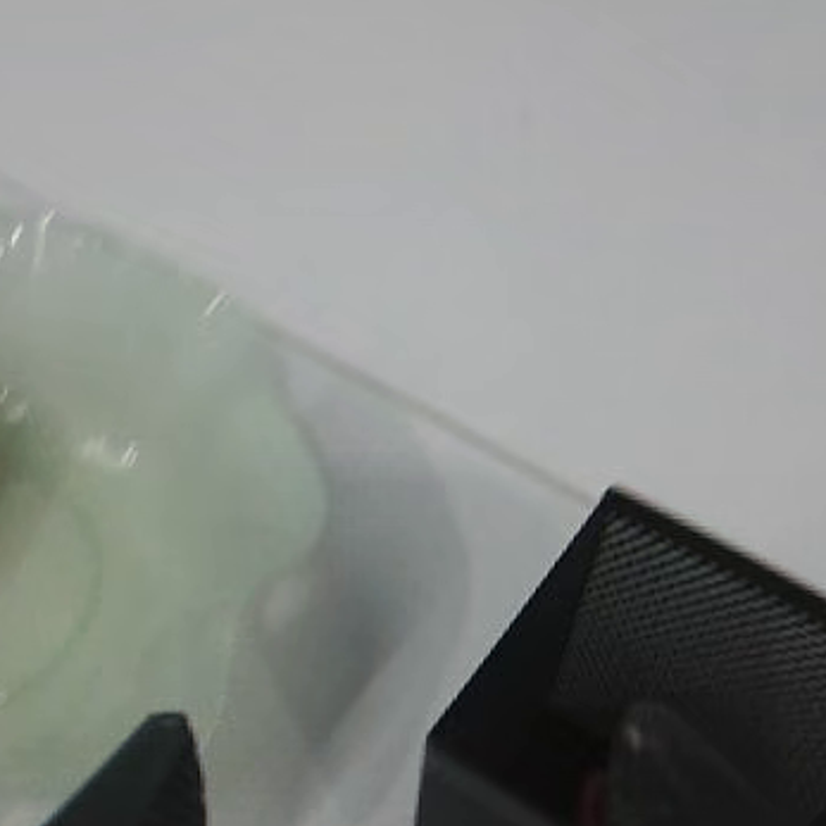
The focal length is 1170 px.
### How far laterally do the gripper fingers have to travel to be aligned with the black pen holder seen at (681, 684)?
6.6 centimetres to the right or so.

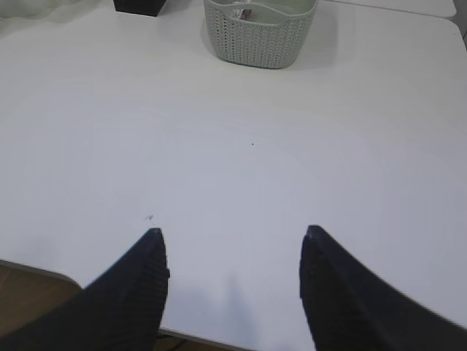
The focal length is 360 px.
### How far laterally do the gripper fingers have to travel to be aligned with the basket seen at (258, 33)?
4.3 centimetres to the right or so.

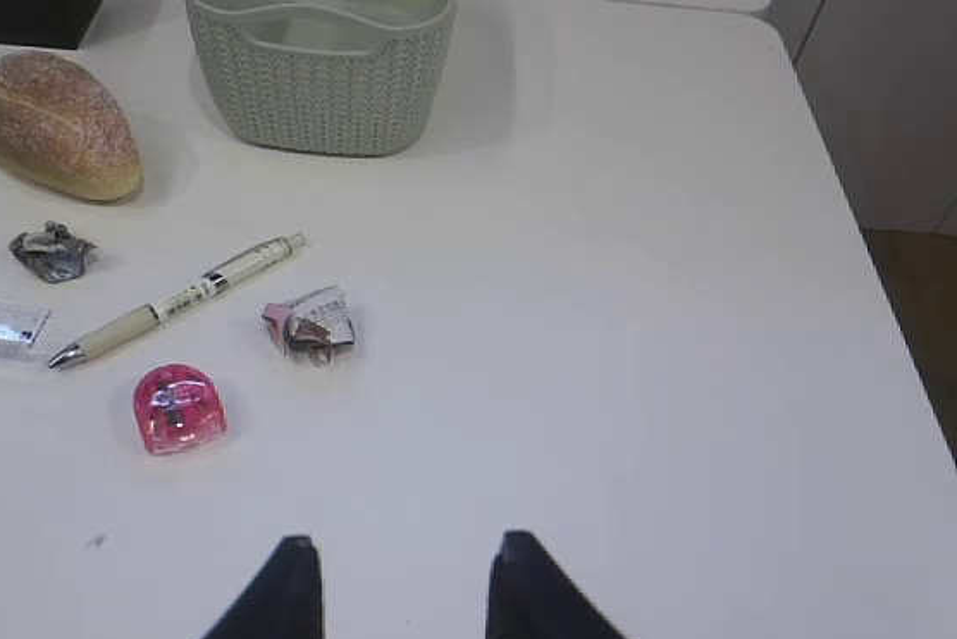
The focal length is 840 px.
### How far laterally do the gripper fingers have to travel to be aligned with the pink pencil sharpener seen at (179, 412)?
9.4 centimetres to the left or so.

